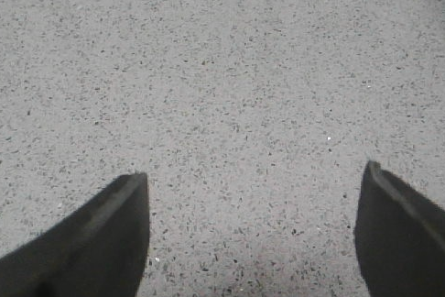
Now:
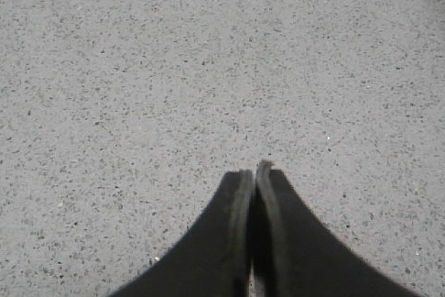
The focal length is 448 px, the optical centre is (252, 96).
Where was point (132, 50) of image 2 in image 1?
[132, 50]
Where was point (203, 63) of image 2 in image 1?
[203, 63]
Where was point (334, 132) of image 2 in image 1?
[335, 132]
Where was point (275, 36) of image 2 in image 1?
[275, 35]
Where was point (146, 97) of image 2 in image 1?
[146, 97]
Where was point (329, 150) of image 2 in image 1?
[329, 150]
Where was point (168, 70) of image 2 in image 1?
[168, 69]
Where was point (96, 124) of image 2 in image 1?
[96, 124]
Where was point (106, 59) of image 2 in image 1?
[106, 58]
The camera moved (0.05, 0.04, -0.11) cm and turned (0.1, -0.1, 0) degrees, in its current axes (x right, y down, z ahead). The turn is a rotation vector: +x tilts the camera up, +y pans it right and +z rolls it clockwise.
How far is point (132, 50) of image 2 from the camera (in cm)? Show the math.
In image 1: (132, 50)
Lens distortion: small
Without the rotation = (132, 50) rotated by (-0.1, 0.1, 0) degrees = (133, 51)
Shift in x = 133 − 132 = 1 px, too small to triangulate
Estimated depth ≈ 35.1 cm
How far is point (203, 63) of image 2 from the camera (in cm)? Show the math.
In image 1: (203, 63)
Lens distortion: small
Without the rotation = (203, 63) rotated by (-0.1, 0.1, 0) degrees = (204, 64)
Shift in x = 204 − 203 = 1 px, too small to triangulate
Estimated depth ≈ 34.6 cm
